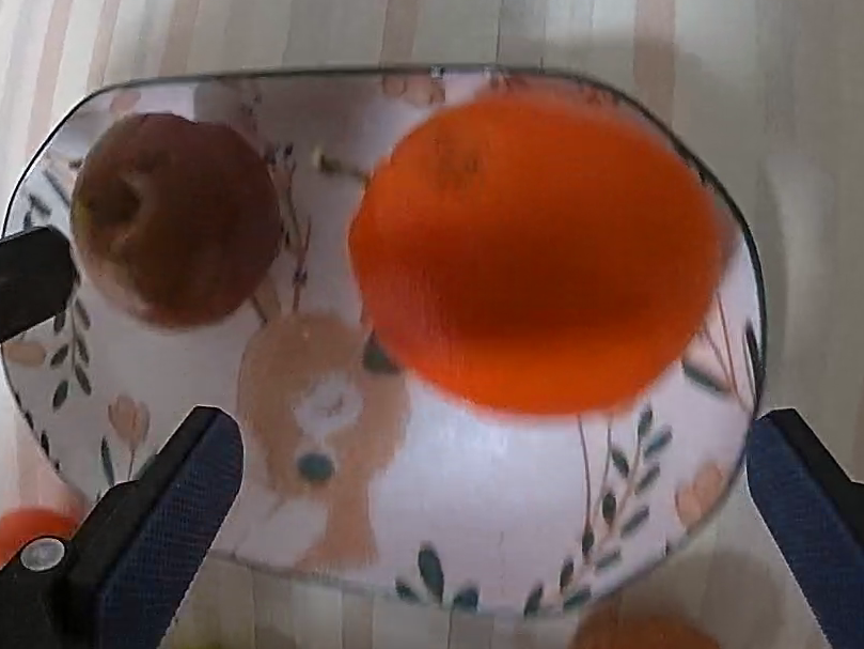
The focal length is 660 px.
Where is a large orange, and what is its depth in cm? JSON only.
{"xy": [535, 255], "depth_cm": 12.3}
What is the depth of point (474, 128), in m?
0.130
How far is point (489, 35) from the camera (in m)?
0.207
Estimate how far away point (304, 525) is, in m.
0.193
